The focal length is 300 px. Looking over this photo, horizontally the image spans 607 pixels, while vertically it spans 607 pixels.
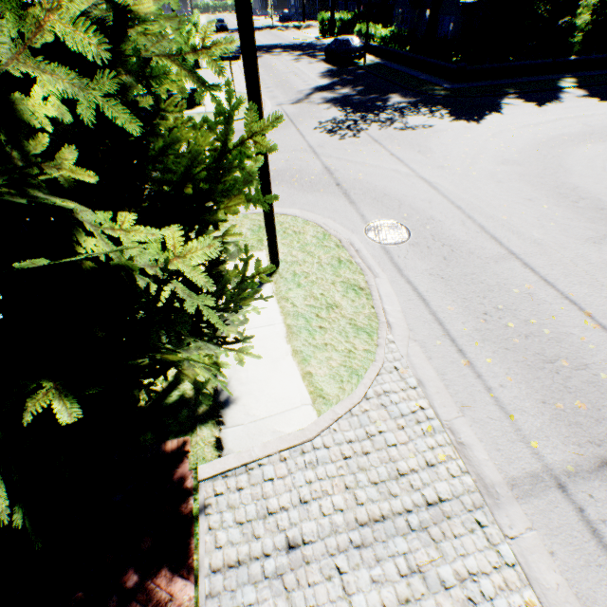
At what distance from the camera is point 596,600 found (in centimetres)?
300

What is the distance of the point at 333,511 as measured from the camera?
11.7 ft

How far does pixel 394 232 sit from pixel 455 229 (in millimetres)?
1568

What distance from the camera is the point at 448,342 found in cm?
525

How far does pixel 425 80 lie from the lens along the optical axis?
19766mm

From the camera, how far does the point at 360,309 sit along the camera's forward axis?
574cm

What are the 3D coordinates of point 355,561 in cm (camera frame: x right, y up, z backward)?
(55, -276, -324)

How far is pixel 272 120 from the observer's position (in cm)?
212

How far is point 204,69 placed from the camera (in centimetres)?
2570

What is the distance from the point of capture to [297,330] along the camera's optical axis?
17.8ft

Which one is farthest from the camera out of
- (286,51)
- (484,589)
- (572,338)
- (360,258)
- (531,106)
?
(286,51)

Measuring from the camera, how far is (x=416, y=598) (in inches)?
119

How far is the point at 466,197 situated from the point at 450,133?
5.84m

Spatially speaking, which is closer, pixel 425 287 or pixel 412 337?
pixel 412 337

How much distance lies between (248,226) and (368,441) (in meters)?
5.93

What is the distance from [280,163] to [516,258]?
8.10 meters

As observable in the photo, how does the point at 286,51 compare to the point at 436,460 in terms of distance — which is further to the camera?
the point at 286,51

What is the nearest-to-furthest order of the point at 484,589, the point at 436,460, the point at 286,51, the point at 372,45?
1. the point at 484,589
2. the point at 436,460
3. the point at 372,45
4. the point at 286,51

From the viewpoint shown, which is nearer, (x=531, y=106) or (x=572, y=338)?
(x=572, y=338)

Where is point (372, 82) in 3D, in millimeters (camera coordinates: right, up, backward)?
(4616, 14867, -20375)

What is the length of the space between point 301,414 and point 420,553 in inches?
79.2

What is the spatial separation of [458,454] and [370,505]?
1.36 metres

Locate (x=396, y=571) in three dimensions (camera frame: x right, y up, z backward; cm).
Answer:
(98, -281, -318)
